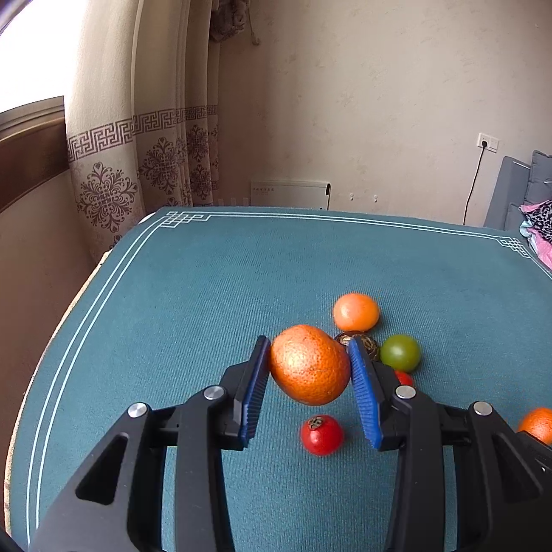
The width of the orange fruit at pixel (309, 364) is 3.7 centimetres.
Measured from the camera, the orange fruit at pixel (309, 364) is 9.9 centimetres away.
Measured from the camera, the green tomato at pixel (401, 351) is 19.5 centimetres away.
